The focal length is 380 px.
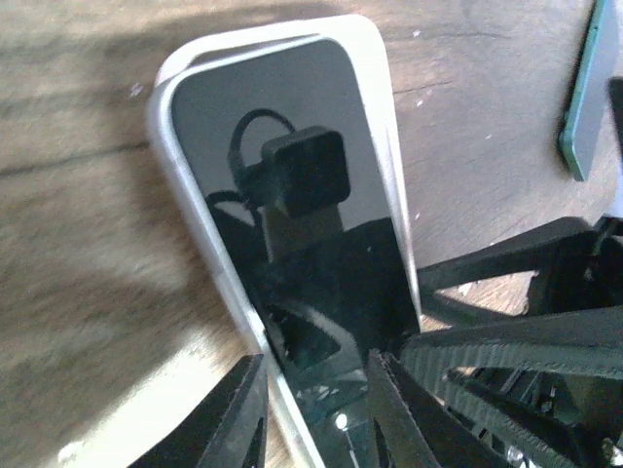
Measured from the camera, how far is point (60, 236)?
0.083 meters

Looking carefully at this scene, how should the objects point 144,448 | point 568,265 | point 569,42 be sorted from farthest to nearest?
point 569,42 → point 568,265 → point 144,448

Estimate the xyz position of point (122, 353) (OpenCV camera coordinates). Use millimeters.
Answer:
(-48, 29, 95)

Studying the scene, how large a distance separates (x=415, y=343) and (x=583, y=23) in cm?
31.9

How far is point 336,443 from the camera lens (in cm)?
13.7

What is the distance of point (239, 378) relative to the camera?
77mm

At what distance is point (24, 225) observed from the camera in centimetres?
7.8

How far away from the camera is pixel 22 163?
0.250ft

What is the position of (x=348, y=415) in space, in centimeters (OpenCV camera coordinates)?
(1.2, 6.5, 13.9)

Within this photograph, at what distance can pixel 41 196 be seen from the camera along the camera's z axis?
0.259 feet

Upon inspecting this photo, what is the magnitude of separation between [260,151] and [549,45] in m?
0.255

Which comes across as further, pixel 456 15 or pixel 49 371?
pixel 456 15

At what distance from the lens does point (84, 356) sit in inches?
3.50

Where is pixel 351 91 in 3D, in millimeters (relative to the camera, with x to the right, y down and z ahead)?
(12, -47, 122)

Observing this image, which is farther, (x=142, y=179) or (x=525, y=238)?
(x=525, y=238)

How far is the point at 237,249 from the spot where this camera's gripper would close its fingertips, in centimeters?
3.9

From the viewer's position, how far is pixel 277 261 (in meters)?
0.112

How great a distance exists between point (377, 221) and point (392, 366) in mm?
65

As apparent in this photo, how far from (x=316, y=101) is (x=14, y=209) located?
0.080m

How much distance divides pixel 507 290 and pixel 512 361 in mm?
172

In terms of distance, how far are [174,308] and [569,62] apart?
33.7cm

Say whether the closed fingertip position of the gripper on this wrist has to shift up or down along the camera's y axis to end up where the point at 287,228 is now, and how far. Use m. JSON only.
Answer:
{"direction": "up", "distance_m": 0.037}

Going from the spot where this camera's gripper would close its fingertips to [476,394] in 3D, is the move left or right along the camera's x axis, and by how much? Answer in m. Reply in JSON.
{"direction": "right", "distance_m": 0.052}

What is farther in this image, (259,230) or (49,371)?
(259,230)

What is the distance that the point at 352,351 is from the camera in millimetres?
136

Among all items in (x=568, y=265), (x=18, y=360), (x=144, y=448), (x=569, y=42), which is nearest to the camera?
(x=18, y=360)

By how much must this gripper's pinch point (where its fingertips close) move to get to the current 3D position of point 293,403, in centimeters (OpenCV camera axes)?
(-0.8, 1.9, 2.9)
